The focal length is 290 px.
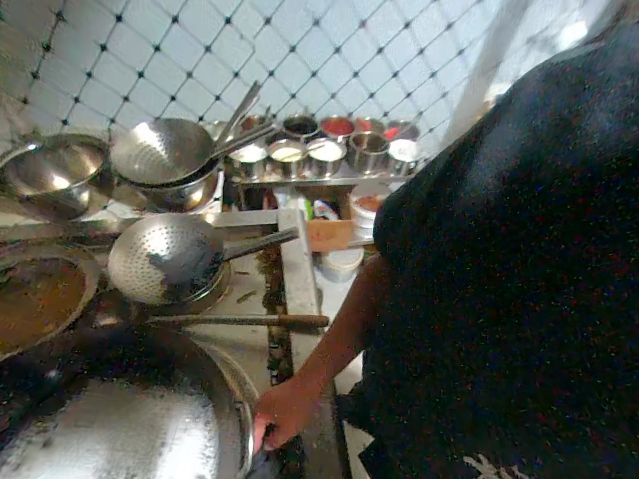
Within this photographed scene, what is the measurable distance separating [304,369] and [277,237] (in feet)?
1.119

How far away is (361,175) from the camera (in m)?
1.030

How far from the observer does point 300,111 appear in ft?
3.634

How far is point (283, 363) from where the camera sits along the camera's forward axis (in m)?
0.641

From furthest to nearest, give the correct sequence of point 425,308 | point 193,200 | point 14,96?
point 14,96, point 193,200, point 425,308

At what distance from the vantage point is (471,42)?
1.008 meters

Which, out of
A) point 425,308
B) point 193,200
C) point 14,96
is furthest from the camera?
point 14,96

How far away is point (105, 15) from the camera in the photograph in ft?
2.767

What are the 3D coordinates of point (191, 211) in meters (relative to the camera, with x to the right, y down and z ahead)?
(-0.368, -0.081, 0.837)

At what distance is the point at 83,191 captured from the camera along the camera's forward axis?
31.00 inches

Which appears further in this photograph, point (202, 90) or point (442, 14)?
point (202, 90)

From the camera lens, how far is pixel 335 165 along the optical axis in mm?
993

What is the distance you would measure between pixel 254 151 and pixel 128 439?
2.728ft

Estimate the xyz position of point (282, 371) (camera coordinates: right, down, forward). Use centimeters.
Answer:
(-8.3, 29.1, 63.9)

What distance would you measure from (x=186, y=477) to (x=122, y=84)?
3.682 ft

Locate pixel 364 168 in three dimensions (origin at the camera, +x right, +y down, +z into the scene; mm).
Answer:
(156, -249, 1014)

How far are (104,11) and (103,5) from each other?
0.014 meters

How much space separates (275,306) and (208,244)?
0.261 m

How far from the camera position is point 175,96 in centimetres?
99.9

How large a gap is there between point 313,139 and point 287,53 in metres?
0.275

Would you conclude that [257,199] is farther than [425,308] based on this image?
Yes

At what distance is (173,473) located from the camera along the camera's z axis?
41.6cm

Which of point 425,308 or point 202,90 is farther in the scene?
point 202,90
